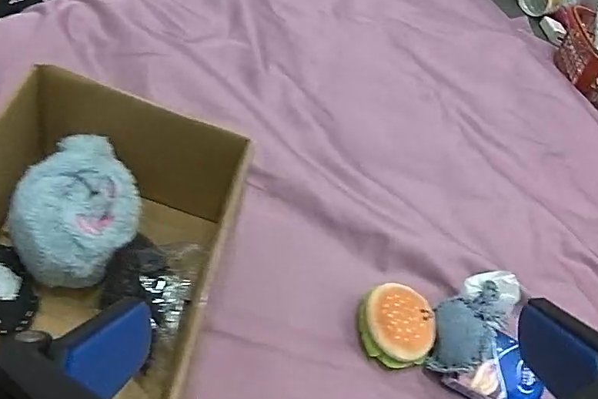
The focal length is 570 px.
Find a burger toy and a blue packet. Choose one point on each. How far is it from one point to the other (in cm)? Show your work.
Burger toy: at (399, 323), depth ≈ 35.5 cm
Blue packet: at (509, 381), depth ≈ 35.4 cm
Difference across the image ≈ 8.8 cm
Depth difference = 35.5 - 35.4 = 0.1 cm
Distance = √(difference across the image² + depth difference²) = √(8.8² + 0.1²) = 8.8 cm
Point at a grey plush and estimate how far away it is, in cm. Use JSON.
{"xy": [464, 323], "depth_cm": 35.9}
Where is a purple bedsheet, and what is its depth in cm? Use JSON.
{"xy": [420, 85], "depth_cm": 55.4}
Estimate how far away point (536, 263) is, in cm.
46.3
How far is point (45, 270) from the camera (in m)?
0.28
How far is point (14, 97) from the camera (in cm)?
29.3
